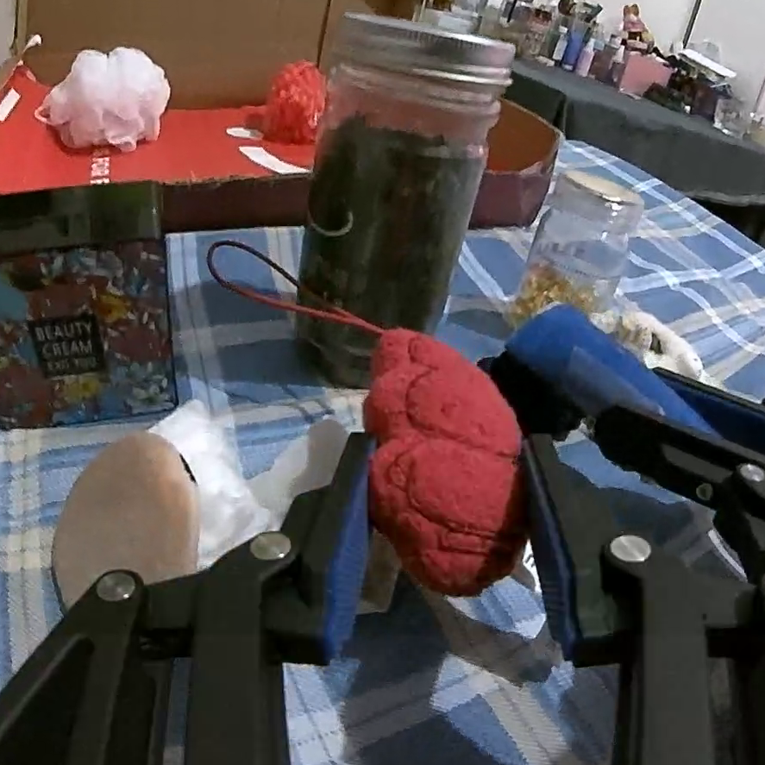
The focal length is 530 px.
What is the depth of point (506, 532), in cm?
10.2
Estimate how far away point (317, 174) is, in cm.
16.5
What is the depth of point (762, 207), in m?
1.535
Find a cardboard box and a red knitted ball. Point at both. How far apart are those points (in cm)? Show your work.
Cardboard box: at (220, 26), depth ≈ 38.3 cm
Red knitted ball: at (449, 501), depth ≈ 10.0 cm
Gap in the image plane ≈ 35.4 cm
Depth gap = 38.3 − 10.0 = 28.3 cm
Total distance = √(gap in the image plane² + depth gap²) = √(35.4² + 28.3²) = 45.3 cm
